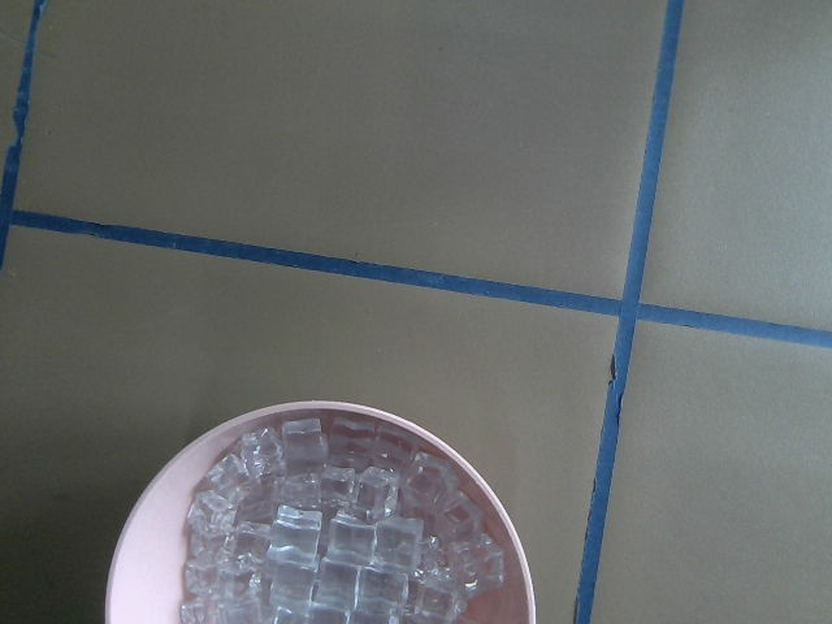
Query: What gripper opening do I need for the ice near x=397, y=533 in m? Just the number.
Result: 0.023
